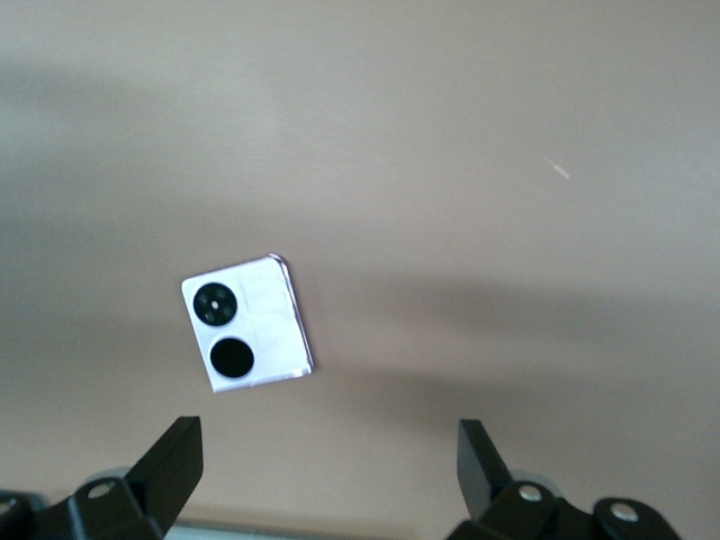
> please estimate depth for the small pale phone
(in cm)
30.3
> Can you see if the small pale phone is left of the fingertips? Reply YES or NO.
YES
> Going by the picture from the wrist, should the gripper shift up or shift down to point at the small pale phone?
up
